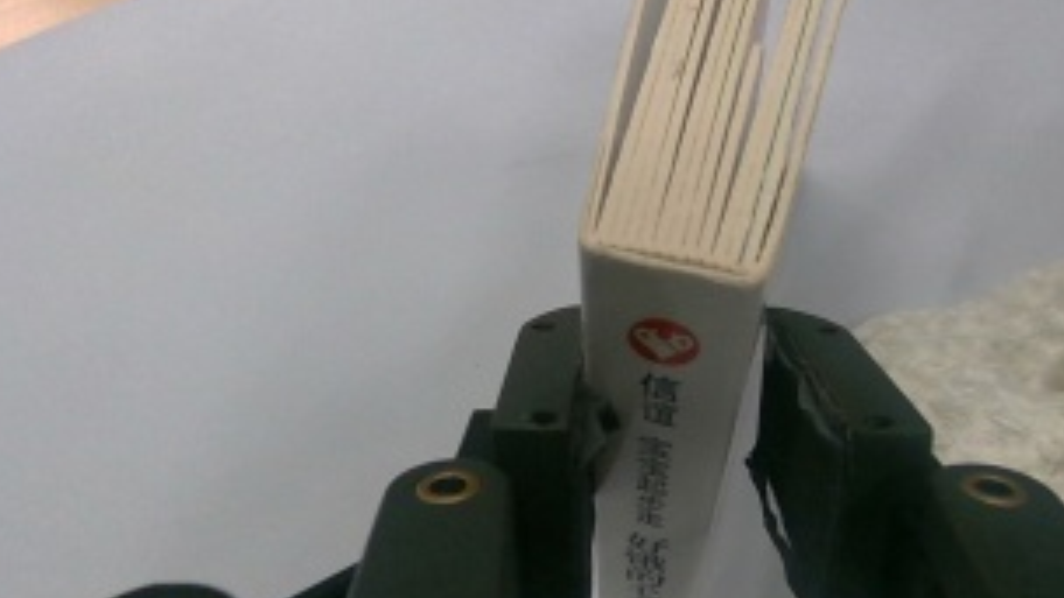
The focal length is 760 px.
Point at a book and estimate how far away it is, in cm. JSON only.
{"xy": [715, 99], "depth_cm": 7.9}
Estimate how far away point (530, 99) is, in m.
0.28
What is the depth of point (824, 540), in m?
0.08
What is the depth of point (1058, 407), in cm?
16.1
